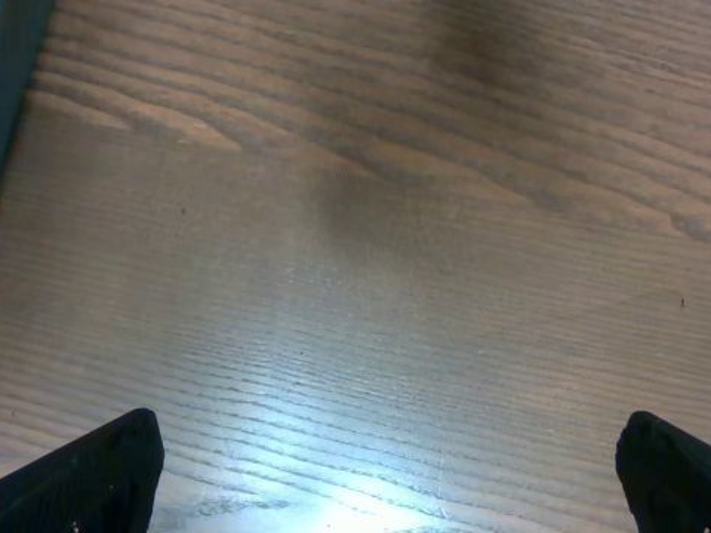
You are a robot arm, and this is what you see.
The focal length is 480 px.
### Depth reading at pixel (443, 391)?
That's 261 millimeters.

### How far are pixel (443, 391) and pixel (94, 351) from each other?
The distance is about 190 millimeters.

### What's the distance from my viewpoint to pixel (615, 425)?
About 258 millimeters.

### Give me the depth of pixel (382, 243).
262 millimeters, roughly.

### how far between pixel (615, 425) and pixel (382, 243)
About 165 millimeters apart.

